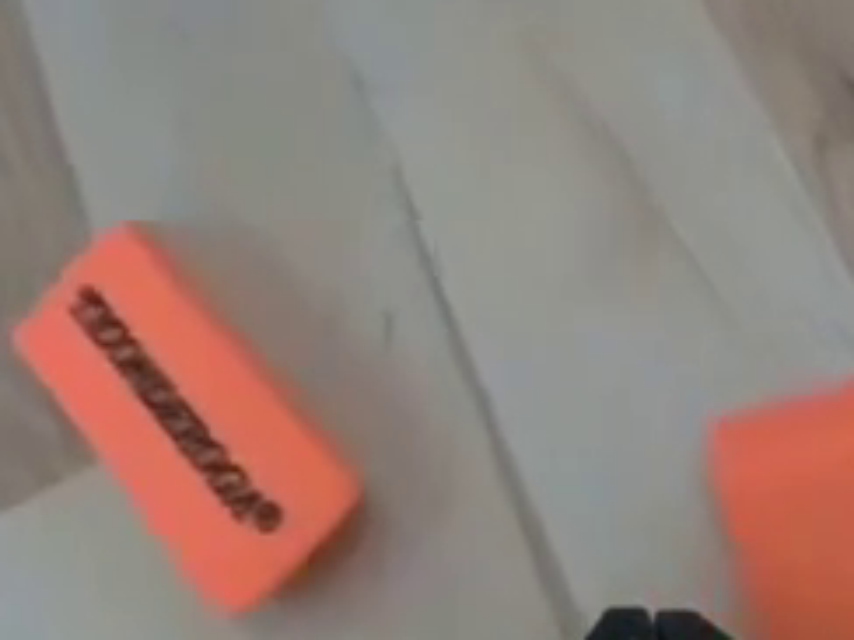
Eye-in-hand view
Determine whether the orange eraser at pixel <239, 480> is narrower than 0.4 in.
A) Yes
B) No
B) No
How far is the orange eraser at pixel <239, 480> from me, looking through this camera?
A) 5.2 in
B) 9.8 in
A) 5.2 in
